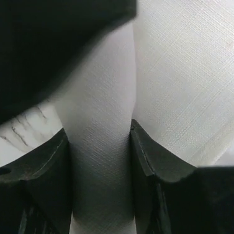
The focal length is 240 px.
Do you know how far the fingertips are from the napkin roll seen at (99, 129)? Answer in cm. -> 3.0
